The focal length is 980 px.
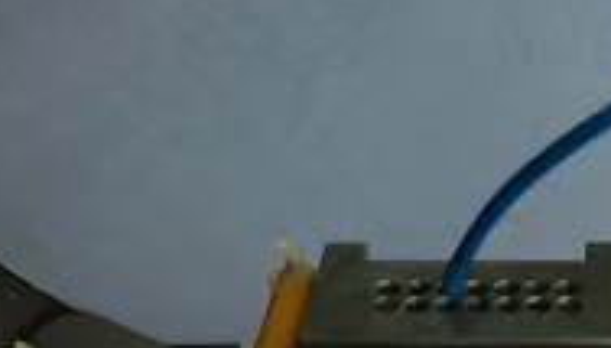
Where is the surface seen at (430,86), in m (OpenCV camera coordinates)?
(0.072, -0.051, 0.562)

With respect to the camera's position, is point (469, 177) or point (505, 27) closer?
point (505, 27)

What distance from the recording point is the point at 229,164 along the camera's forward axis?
64.6cm

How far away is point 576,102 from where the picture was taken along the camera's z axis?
1.861 feet

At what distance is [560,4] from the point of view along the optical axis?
1.641 ft

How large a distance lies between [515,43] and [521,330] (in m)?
0.440

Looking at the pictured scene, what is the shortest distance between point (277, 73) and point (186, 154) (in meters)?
0.107

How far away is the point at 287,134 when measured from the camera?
2.010 feet

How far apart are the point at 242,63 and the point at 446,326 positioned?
0.459 metres

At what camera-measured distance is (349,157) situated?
62.8 centimetres

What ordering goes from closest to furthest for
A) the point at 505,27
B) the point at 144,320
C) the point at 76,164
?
the point at 505,27, the point at 76,164, the point at 144,320

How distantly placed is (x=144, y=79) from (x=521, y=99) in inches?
8.55

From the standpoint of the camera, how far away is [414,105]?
0.578 meters

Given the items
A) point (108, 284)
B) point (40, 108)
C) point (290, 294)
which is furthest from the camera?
point (108, 284)

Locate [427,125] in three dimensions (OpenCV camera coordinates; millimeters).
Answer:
(74, -30, 593)

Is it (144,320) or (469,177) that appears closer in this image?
(469,177)

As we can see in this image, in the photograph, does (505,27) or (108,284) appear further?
(108,284)

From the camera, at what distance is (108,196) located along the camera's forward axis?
692 mm

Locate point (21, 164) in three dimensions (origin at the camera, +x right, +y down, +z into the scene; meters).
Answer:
(-0.179, -0.006, 0.664)

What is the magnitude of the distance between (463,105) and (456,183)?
86 mm

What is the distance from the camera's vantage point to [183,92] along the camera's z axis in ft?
1.919

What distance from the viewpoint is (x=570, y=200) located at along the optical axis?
2.169 feet

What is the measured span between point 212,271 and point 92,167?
0.157 m
